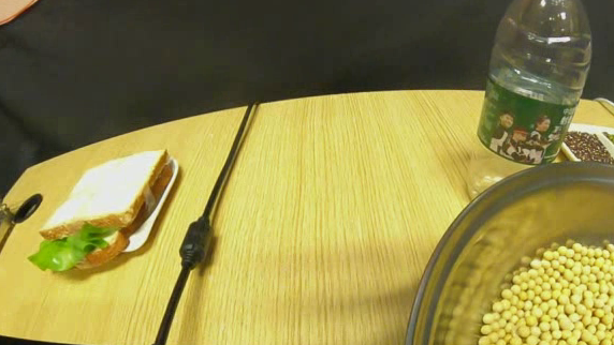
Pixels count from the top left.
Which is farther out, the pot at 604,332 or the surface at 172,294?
the surface at 172,294

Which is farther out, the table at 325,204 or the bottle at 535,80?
the table

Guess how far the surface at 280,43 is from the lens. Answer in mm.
403 millimetres

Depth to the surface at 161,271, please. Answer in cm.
22.9 centimetres

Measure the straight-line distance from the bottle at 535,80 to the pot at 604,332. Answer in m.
0.172 metres

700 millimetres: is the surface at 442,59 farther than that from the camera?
no

